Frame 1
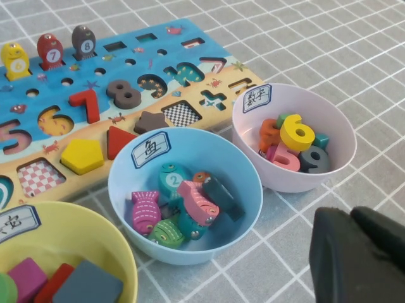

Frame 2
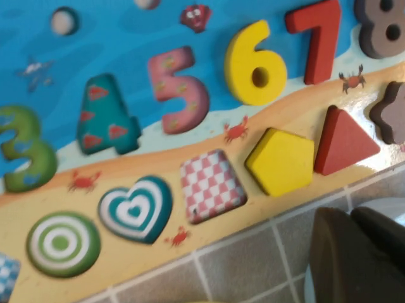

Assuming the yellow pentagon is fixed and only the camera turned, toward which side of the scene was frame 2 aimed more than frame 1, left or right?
left
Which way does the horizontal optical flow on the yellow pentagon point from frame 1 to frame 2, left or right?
right
